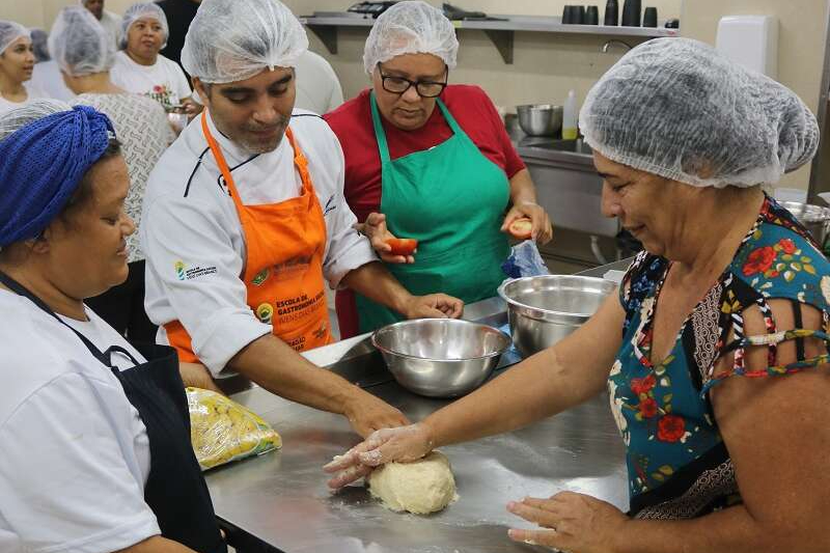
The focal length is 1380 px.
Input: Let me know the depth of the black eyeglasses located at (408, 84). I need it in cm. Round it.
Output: Roughly 298 centimetres from the viewpoint.
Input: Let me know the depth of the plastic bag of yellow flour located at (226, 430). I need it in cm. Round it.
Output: Roughly 227 centimetres from the viewpoint.
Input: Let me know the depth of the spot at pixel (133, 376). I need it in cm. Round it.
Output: Roughly 196 centimetres from the viewpoint.
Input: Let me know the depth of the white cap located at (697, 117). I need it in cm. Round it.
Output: Roughly 187 centimetres from the viewpoint.
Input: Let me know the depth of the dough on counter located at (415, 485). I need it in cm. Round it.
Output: Roughly 215 centimetres from the viewpoint.
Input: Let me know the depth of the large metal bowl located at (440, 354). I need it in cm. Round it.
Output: Roughly 267 centimetres from the viewpoint.
